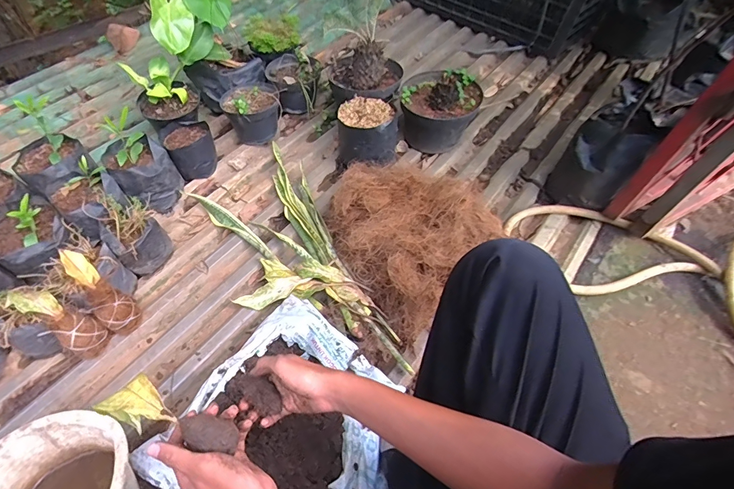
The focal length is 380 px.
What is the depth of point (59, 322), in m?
0.723
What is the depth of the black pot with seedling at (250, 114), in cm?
115.5
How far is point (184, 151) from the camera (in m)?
1.027
